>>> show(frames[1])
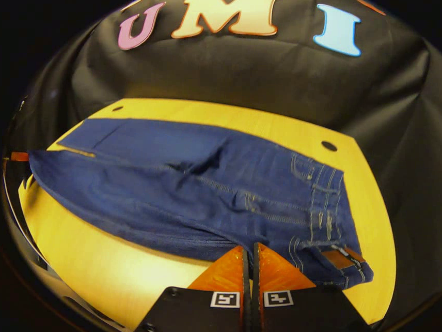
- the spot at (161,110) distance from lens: 58.2 centimeters.
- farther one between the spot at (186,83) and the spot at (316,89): The spot at (186,83).
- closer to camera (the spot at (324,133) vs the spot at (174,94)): The spot at (324,133).
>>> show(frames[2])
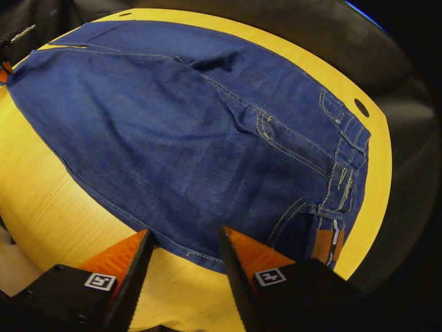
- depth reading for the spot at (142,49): 21.8 centimeters.
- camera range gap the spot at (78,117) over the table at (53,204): 3.0 centimeters.
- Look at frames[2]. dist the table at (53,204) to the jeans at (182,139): 17.9 centimeters.
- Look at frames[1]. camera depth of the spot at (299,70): 42.2 centimeters.
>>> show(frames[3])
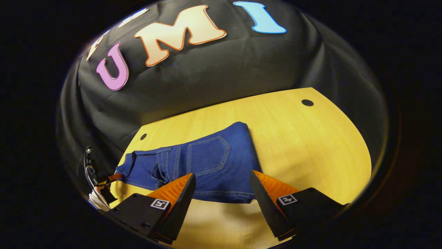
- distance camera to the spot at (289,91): 48.9 centimeters.
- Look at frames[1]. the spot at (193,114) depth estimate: 55.3 centimeters.
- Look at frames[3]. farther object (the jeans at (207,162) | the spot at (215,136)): The spot at (215,136).
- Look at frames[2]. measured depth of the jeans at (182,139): 17.1 centimeters.
